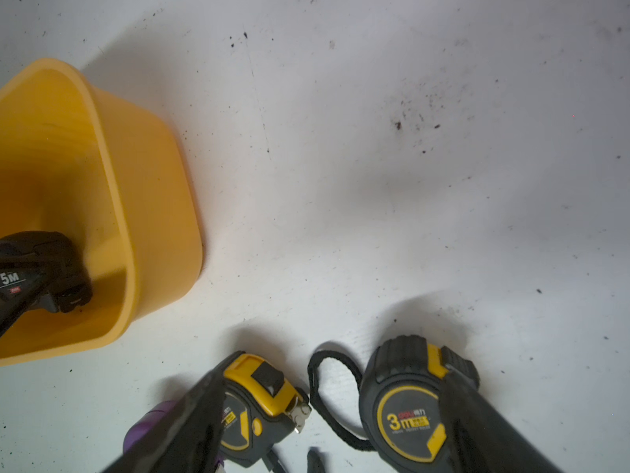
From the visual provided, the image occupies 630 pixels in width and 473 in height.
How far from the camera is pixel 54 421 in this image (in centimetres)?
31.9

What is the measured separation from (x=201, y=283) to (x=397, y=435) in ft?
0.55

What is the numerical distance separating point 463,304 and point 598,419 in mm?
82

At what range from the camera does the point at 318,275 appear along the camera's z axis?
7.05 inches

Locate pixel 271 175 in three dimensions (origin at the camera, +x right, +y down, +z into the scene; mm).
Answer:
(-30, -39, 185)

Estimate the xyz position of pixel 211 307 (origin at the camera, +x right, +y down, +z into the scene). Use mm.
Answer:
(-82, 53, 216)

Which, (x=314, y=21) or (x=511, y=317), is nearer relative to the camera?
(x=511, y=317)

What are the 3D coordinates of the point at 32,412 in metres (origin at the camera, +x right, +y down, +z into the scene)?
(-0.340, 0.197, 0.335)

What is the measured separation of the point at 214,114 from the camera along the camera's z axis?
19.7 cm

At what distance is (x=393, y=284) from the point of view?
6.36 inches

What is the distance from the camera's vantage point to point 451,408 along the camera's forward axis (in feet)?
0.27

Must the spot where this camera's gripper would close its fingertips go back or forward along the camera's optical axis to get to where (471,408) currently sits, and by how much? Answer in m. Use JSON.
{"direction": "back", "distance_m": 0.024}

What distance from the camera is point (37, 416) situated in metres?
0.33

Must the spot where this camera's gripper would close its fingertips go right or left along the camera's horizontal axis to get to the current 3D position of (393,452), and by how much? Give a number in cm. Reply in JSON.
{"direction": "right", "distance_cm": 3.6}

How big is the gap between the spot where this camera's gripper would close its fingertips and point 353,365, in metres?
0.09

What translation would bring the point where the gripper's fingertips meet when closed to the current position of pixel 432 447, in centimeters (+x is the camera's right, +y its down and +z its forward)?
(5.3, 4.7, 3.4)

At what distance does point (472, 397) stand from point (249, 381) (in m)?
0.13

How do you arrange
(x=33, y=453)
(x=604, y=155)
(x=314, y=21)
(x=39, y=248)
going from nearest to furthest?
(x=604, y=155) → (x=314, y=21) → (x=39, y=248) → (x=33, y=453)

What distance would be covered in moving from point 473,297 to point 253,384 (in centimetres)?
14.1

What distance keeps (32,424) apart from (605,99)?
1.943ft

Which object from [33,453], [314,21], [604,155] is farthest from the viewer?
[33,453]

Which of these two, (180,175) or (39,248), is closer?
(180,175)

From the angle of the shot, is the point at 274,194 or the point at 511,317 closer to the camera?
the point at 511,317

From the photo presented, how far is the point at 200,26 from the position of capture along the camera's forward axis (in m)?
0.20

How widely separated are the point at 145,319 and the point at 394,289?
0.22 metres

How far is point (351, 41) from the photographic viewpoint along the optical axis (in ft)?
0.52

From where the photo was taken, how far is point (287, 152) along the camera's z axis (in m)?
0.18
